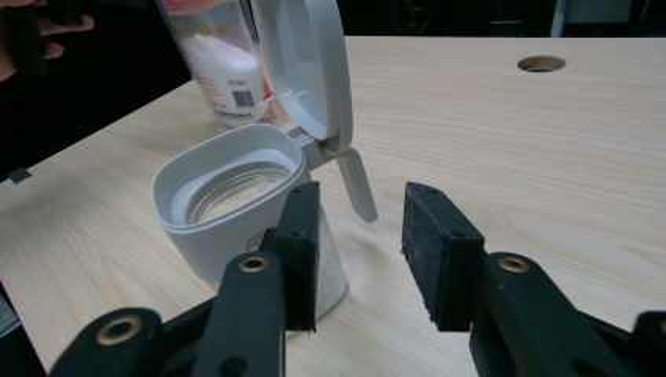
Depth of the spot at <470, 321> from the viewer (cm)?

8 cm

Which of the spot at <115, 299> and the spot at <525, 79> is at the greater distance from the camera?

the spot at <525, 79>

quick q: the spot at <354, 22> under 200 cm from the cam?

yes

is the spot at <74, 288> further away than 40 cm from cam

no

